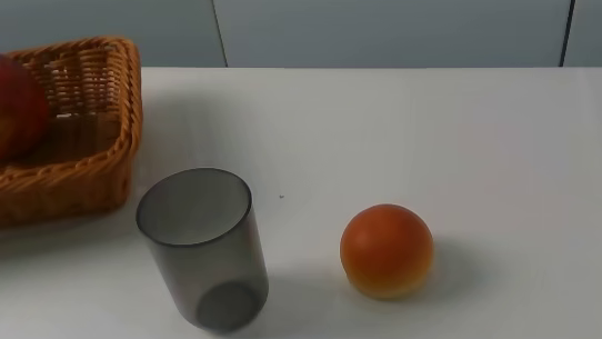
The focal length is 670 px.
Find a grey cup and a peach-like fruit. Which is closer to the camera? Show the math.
Grey cup: pixel (206, 248), depth ≈ 38.2 cm
Peach-like fruit: pixel (385, 250), depth ≈ 43.7 cm
Compare the depths: 38.2 < 43.7
Closer to the camera: grey cup
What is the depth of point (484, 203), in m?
0.525
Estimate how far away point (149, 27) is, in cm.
87.0
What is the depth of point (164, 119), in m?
0.613
